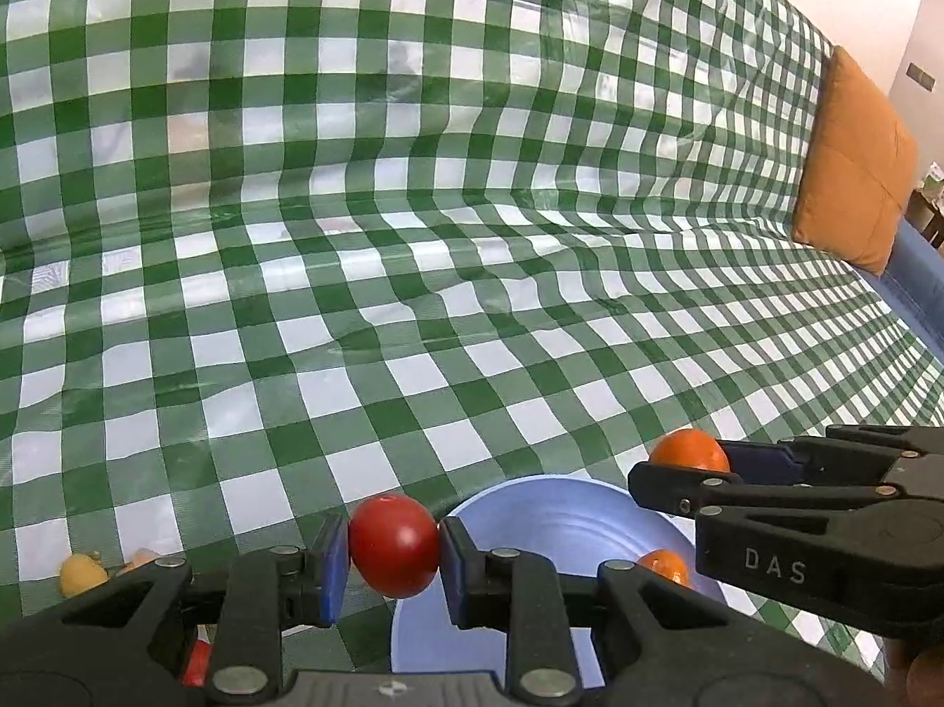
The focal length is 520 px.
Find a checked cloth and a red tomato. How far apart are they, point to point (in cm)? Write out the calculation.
Checked cloth: pixel (225, 239), depth ≈ 39.3 cm
Red tomato: pixel (393, 533), depth ≈ 13.9 cm
Offset in the image plane ≈ 21.6 cm
Depth offset = 39.3 - 13.9 = 25.4 cm
Total distance = √(offset in the image plane² + depth offset²) = √(21.6² + 25.4²) = 33.3 cm
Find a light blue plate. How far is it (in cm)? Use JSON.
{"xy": [580, 524], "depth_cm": 28.0}
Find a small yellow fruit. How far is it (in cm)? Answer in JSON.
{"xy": [81, 571], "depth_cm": 20.4}
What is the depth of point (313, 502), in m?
0.27
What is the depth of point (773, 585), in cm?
10.2
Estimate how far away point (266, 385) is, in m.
0.31
